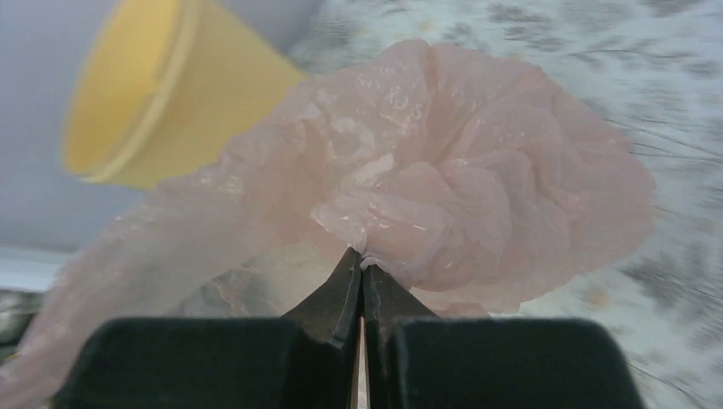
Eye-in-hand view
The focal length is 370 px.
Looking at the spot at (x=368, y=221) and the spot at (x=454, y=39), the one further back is the spot at (x=454, y=39).
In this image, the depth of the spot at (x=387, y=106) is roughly 7.1 inches.
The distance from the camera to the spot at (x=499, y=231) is 6.0 inches.
